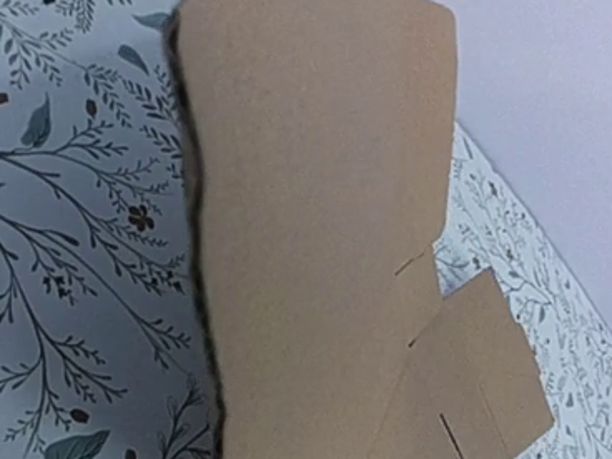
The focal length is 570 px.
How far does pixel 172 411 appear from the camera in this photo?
0.25 metres

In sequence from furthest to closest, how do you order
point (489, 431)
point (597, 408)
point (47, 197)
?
point (597, 408) → point (489, 431) → point (47, 197)

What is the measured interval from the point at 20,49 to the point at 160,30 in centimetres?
9.9

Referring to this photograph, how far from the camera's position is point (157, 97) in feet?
1.01

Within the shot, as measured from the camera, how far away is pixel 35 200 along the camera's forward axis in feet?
0.77

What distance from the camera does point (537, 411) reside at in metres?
0.53

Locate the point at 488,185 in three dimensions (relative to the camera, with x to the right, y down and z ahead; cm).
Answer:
(20.2, -4.9, 60.6)

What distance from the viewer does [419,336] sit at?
40.6 centimetres

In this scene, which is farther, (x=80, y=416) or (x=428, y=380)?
(x=428, y=380)

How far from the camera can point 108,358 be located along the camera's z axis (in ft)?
0.78

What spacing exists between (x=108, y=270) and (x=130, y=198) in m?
0.04

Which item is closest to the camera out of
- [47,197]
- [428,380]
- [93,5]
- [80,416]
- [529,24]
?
[80,416]

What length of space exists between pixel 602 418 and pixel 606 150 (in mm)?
386

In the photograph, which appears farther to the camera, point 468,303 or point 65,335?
point 468,303

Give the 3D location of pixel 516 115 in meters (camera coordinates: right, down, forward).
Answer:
(0.230, -0.122, 0.582)

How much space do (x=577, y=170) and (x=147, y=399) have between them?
56.0 cm

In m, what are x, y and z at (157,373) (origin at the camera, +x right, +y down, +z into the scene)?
(-0.069, 0.068, 0.254)

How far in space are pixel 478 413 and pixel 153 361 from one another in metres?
0.30

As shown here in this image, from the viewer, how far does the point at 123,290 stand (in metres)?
0.26

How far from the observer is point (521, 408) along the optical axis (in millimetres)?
507

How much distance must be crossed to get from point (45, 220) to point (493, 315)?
408 millimetres

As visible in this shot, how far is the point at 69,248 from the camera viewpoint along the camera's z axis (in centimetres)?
24.1

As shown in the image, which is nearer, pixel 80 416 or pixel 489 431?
pixel 80 416
